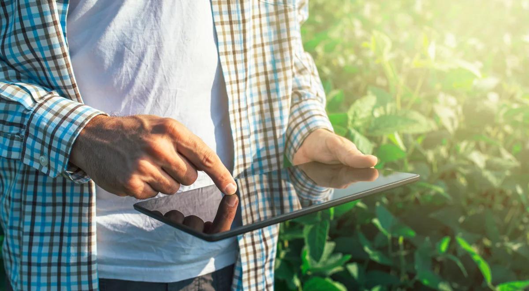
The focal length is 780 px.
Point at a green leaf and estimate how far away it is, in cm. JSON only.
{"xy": [476, 259], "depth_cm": 103.6}
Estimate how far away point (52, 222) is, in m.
0.792
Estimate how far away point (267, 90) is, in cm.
89.2
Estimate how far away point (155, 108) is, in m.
0.806
